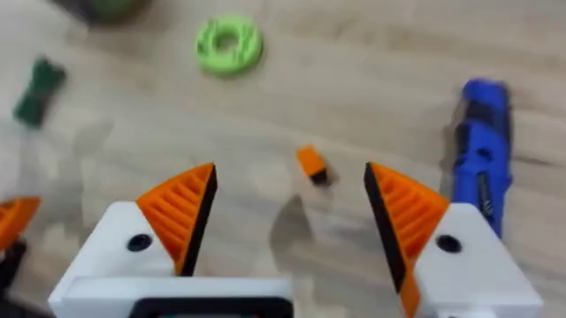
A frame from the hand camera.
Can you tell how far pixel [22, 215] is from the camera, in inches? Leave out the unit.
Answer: 9.8
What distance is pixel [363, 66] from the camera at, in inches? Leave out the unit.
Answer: 16.1
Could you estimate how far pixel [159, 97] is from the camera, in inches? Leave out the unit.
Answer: 17.3
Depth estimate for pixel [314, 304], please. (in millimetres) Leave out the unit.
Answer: 358
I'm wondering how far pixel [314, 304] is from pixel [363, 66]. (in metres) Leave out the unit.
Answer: 0.291
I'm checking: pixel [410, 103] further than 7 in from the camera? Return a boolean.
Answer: True
